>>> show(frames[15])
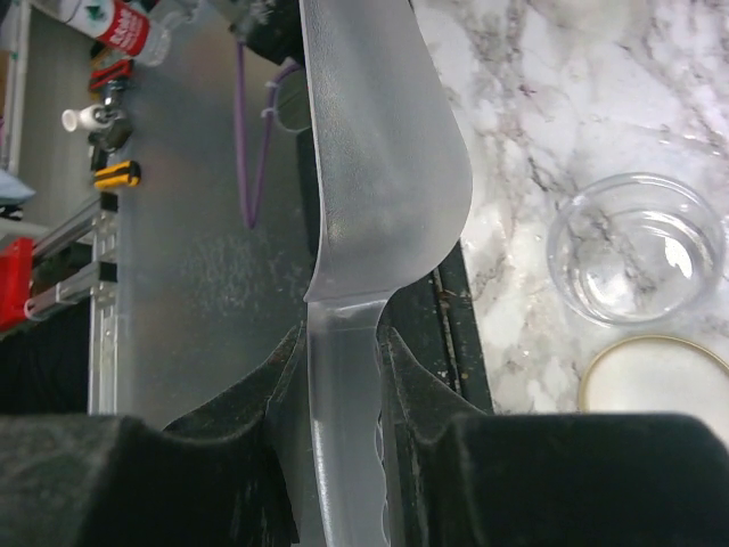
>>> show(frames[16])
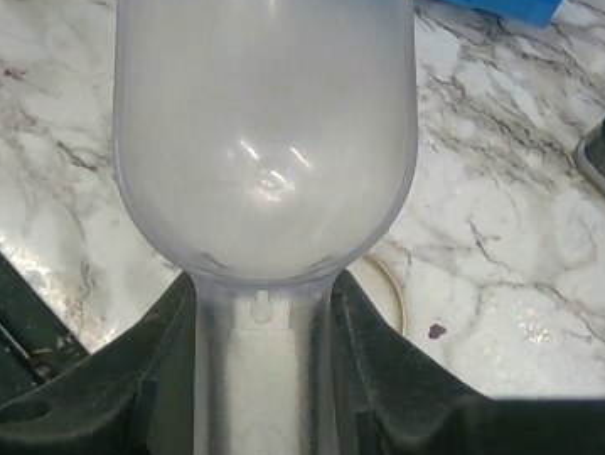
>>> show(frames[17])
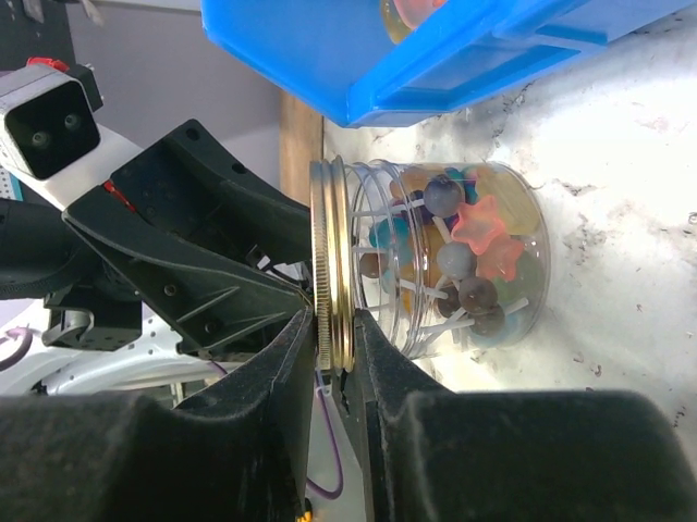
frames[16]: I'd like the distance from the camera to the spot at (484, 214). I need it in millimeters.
362 mm
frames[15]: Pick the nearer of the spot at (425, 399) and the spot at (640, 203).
The spot at (425, 399)
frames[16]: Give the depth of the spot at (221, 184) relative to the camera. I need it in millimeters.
116 mm
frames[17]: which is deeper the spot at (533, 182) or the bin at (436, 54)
The spot at (533, 182)
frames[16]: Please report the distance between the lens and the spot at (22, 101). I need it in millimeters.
393 mm
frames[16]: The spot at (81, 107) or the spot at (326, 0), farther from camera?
The spot at (81, 107)
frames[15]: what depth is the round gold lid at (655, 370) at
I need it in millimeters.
266 mm
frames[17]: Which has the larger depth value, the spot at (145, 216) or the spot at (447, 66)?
The spot at (145, 216)
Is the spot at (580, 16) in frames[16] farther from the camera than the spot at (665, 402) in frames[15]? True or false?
True
